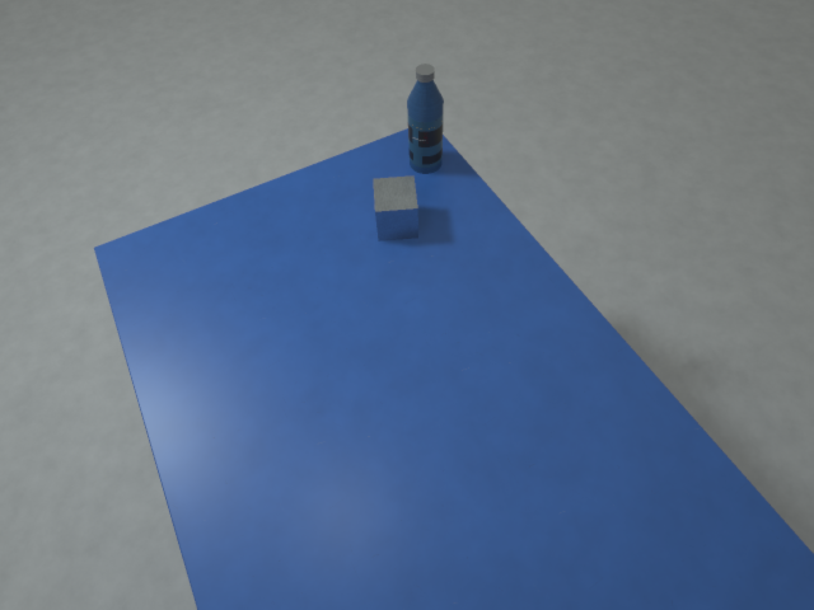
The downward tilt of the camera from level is 56°.
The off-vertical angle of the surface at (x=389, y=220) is 0°.
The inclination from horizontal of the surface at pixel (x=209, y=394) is 0°.
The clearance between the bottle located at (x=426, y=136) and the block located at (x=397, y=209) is 8.1 centimeters.
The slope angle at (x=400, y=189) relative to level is 0°.
